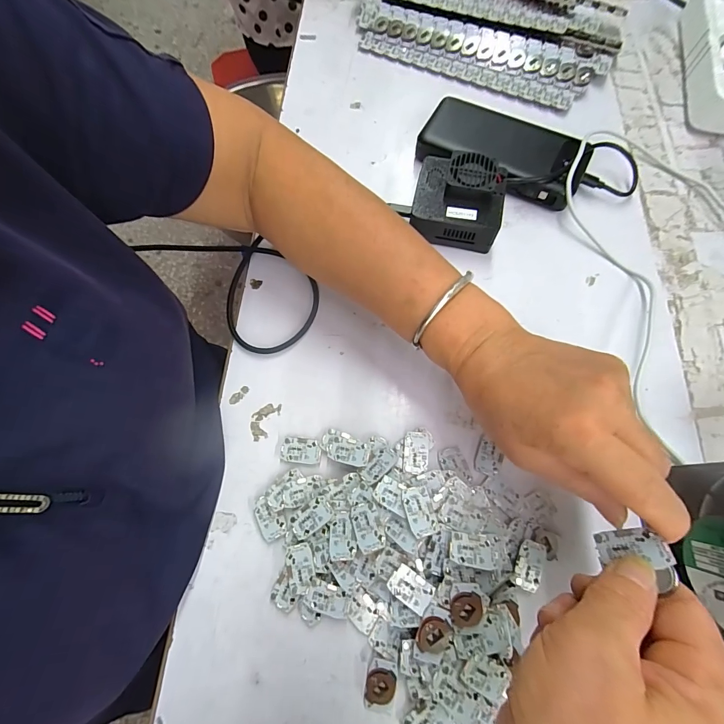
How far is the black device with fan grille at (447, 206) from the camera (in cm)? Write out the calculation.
Edges: (468, 152), (449, 246)
Real size ≈ 8.7 cm
Size in pixels = √((468 − 449)² + (246 − 152)²) = 96 px
Focal length ≈ 350 px
Distance from the camera = focal length × real size ÷ size in pixels = 350 × 8.7 ÷ 96 = 31.7 cm
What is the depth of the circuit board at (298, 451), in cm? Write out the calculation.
Edges: (280, 448), (321, 453)
Real size ≈ 3.2 cm
Size in pixels = √((321 − 280)² + (453 − 448)²) = 41 px
Distance from the camera = focal length × real size ÷ size in pixels = 350 × 3.2 ÷ 41 = 27.3 cm
